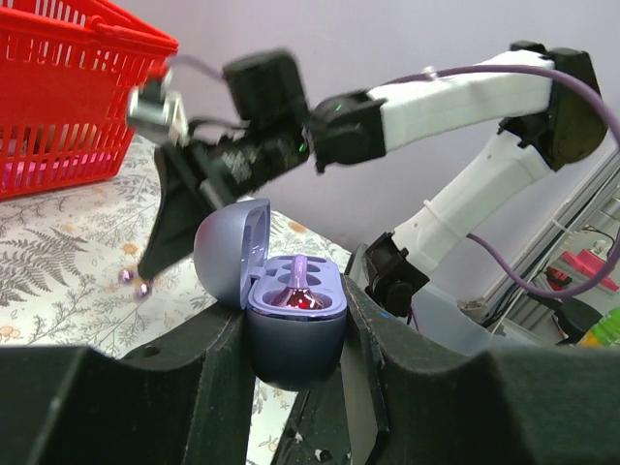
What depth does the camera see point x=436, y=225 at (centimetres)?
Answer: roughly 47.6 centimetres
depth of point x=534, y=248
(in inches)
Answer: roughly 28.5 inches
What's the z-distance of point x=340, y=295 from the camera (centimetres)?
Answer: roughly 10.5 centimetres
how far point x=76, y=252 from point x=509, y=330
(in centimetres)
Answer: roughly 81.0 centimetres
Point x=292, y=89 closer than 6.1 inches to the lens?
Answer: no
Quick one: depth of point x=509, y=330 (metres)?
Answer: roughly 0.798 metres
